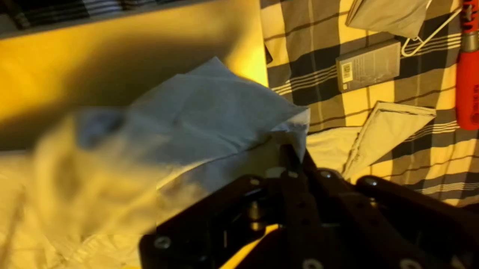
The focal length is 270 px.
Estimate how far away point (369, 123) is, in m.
0.888
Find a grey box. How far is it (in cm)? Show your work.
Position in the image: (369, 67)
Opposite edges: (338, 74), (400, 57)
Size in pixels = √((400 - 338)² + (74 - 57)²) = 64 px
Real size ≈ 18.1 cm
Distance from the camera = focal length × real size / size in pixels = 270 × 18.1 / 64 = 76.4 cm
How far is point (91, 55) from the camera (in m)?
0.291
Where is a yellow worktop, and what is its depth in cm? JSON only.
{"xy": [34, 60], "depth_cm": 28.8}
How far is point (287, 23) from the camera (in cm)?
70.2
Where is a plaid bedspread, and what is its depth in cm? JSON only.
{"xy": [299, 37], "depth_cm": 72.5}
